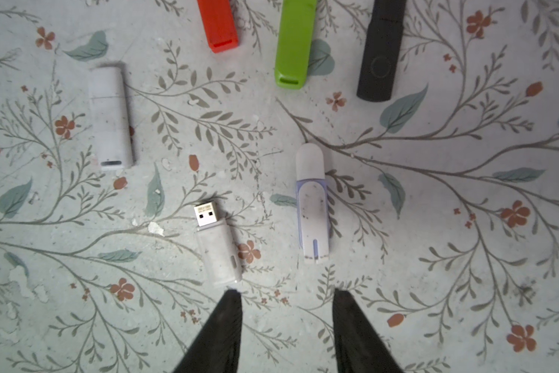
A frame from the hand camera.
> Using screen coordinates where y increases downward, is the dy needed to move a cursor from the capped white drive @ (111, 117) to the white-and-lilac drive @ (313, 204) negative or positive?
Positive.
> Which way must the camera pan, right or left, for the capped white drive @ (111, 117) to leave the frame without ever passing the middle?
Right.
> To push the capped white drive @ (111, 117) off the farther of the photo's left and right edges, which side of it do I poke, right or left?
Left.
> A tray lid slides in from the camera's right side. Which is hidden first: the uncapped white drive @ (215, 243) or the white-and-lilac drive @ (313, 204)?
The white-and-lilac drive.
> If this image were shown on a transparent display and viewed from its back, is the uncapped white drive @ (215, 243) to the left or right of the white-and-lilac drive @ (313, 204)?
Right.
